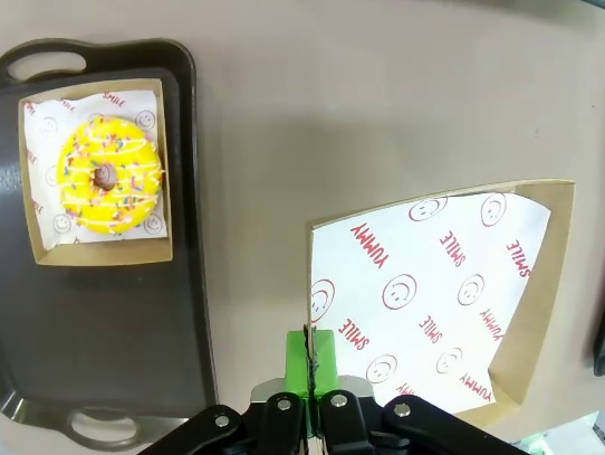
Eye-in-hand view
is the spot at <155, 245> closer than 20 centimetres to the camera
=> No
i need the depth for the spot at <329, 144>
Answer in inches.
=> Roughly 13.5 inches
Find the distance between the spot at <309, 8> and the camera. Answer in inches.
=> Roughly 12.2 inches
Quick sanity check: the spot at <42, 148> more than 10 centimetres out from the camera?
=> Yes
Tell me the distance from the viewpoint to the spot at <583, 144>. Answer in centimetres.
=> Roughly 36.6 centimetres
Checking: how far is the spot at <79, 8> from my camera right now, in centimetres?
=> Roughly 28.8 centimetres
